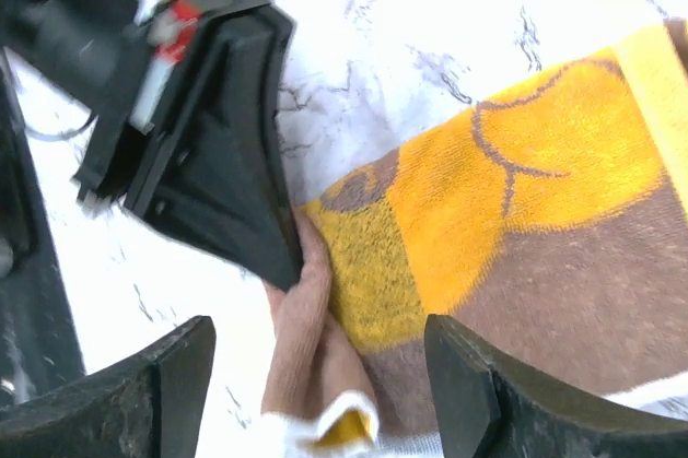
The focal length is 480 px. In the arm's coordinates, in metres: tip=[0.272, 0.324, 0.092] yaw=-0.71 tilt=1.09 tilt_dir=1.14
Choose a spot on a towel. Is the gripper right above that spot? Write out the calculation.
Towel: at (579, 221)
Spot straight below the gripper: (397, 326)
Error right in the image ≈ 0.075 m
Error up in the image ≈ 0.038 m
Image right, in the arm's axes = (cos(yaw), sin(yaw)) = (cos(-0.71), sin(-0.71)) = (0.758, -0.652)
Image up, in the arm's axes = (-sin(yaw), cos(yaw)) = (0.652, 0.758)
Move = error right × image right + error up × image up = 0.075 × (0.758, -0.652) + 0.038 × (0.652, 0.758) = (0.082, -0.020) m
New position = tip + move = (0.272, 0.324) + (0.082, -0.020) = (0.354, 0.304) m
Length of the move = √(0.082² + (-0.020)²) = 0.084 m
Lined up (within 0.02 m)? 0.084 ≥ 0.02, so no
